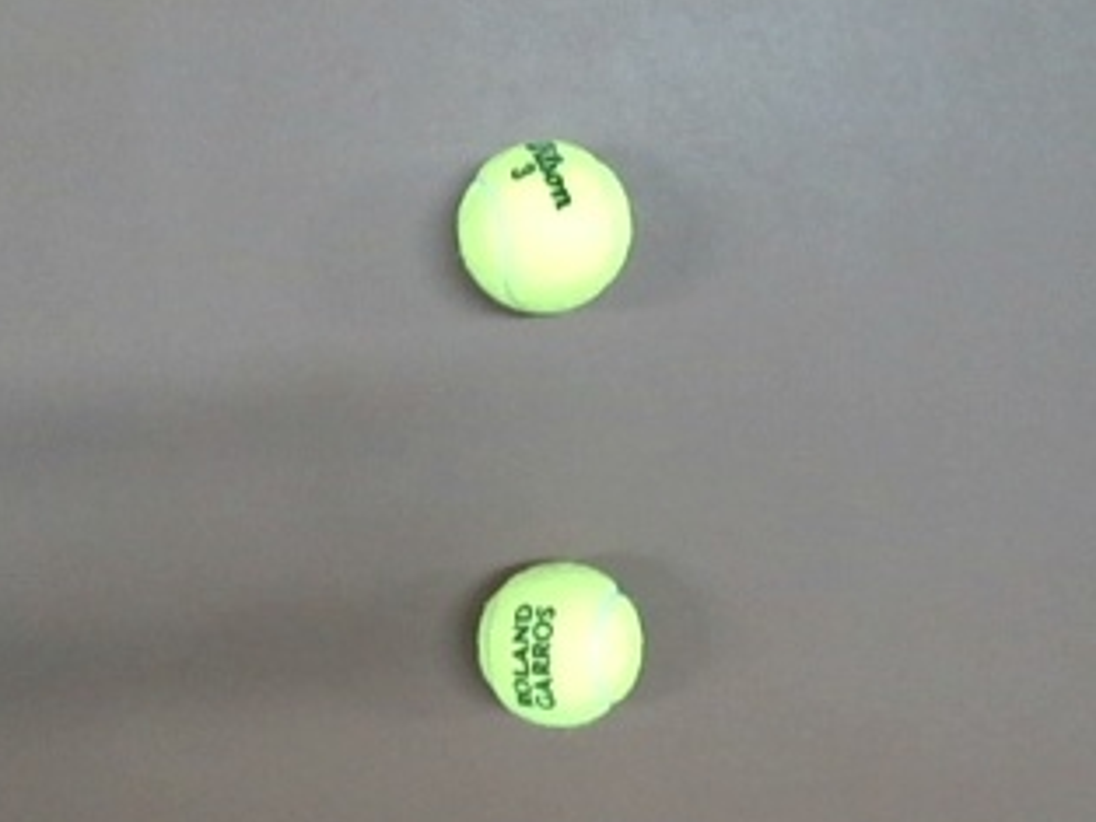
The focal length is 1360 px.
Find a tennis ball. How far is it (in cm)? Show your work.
Pixel: (544, 222)
Opposite edges: (460, 227), (632, 227)
Apparent span = 632 − 460 = 172 px
True span ≈ 6.6 cm
Distance from the camera = focal length × true span ÷ apparent span = 1360 × 6.6 ÷ 172 = 52.2 cm
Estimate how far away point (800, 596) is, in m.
0.60
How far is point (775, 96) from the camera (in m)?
0.56
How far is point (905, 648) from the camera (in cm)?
61.0
